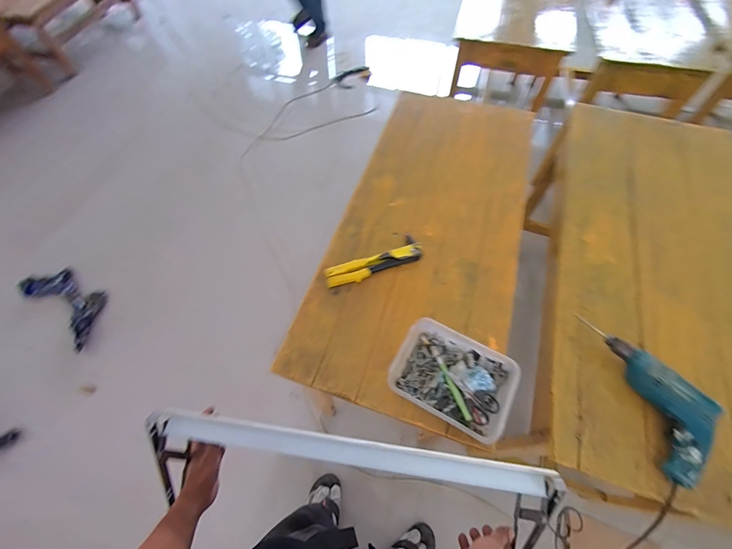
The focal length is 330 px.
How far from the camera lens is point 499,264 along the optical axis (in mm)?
828

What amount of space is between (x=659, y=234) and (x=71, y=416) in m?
2.144

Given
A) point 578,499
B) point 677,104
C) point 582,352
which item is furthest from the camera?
point 677,104

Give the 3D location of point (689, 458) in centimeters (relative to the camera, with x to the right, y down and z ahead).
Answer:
(56.6, 32.2, 57.3)

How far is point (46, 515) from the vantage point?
51.50 inches

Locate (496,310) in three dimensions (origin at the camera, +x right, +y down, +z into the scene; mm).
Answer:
(305, 85, 766)

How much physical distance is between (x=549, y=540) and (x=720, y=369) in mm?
858

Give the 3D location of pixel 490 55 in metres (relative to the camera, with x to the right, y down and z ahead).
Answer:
(0.562, -0.987, 1.477)

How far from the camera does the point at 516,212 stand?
2.982 feet

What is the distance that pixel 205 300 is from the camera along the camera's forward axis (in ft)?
5.396

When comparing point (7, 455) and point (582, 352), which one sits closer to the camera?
point (582, 352)

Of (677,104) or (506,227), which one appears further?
(677,104)

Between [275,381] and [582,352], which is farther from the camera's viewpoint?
[275,381]

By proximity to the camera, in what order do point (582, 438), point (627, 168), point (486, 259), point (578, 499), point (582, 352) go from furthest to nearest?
point (578, 499), point (627, 168), point (486, 259), point (582, 352), point (582, 438)

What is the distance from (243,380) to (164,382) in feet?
1.203

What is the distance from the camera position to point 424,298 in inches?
30.86

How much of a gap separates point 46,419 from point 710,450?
6.626ft

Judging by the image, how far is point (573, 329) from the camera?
73.2 cm

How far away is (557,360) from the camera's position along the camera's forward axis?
2.280 feet

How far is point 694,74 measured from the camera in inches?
51.35

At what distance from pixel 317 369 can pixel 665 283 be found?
2.821ft

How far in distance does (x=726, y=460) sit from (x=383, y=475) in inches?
37.01

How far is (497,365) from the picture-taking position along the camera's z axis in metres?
0.668
